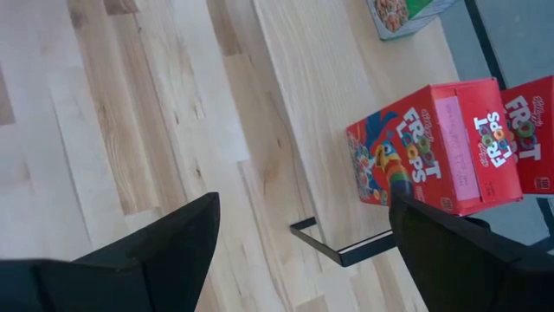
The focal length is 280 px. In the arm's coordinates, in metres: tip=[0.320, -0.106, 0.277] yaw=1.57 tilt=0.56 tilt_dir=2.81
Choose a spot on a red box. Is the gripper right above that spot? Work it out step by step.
Red box: pixel (528, 99)
Going straight down, the gripper lands at: (246, 206)
Offset right in the image ≈ 0.162 m
Offset up in the image ≈ 0.069 m
Image right, in the arm's axes = (cos(yaw), sin(yaw)) = (cos(1.57), sin(1.57)) = (0.001, 1.000)
Image up, in the arm's axes = (-sin(yaw), cos(yaw)) = (-1.000, 0.001)
Move = offset right × image right + offset up × image up = 0.162 × (0.001, 1.000) + 0.069 × (-1.000, 0.001) = (-0.069, 0.162) m
New position = tip + move = (0.320, -0.106) + (-0.069, 0.162) = (0.251, 0.056) m
Length of the move = √((-0.069)² + 0.162²) = 0.176 m
Lined up (within 0.02 m)? 0.176 ≥ 0.02, so no
